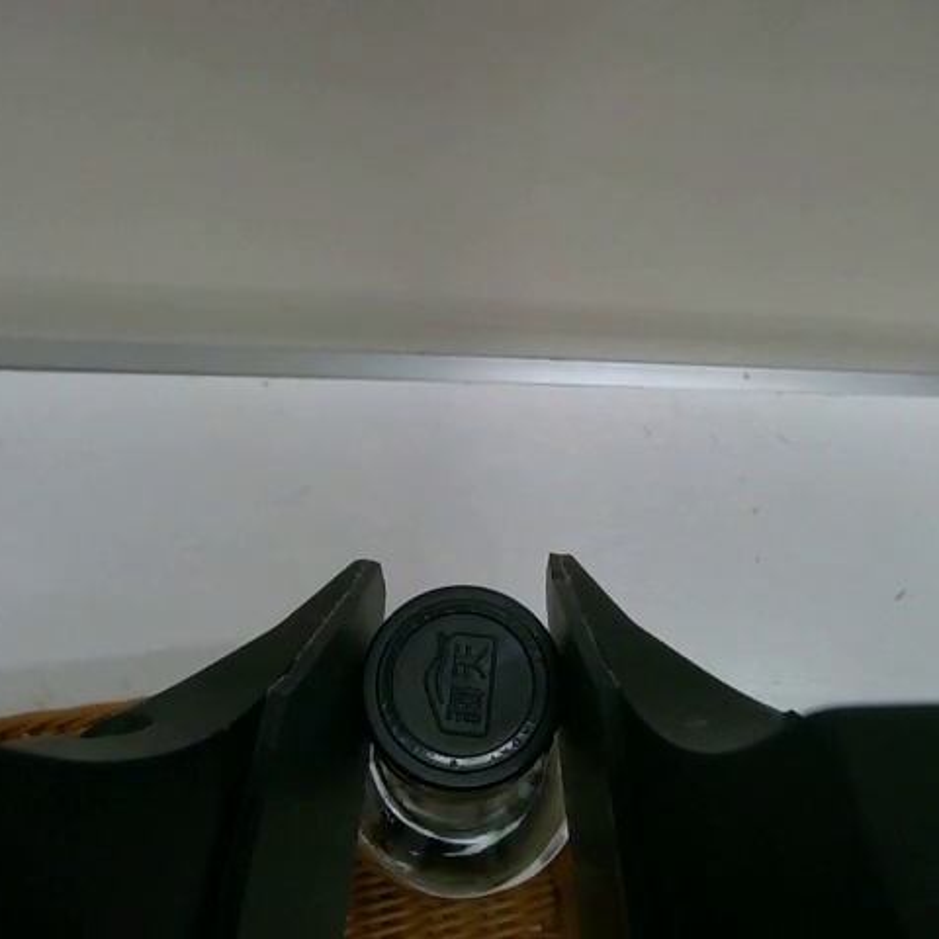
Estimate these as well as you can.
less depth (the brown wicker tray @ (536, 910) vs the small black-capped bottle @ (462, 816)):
the small black-capped bottle
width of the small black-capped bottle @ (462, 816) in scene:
2.5 cm
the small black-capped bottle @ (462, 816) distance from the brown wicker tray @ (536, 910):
30.5 cm
